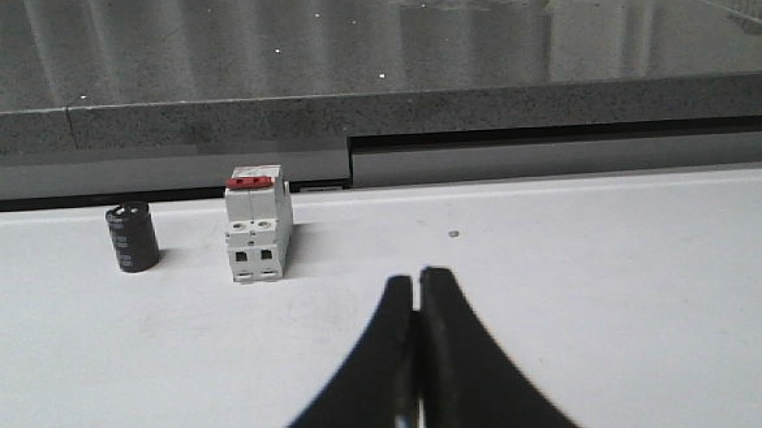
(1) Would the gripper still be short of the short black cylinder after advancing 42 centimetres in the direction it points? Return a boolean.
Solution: false
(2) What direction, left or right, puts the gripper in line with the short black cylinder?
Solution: left
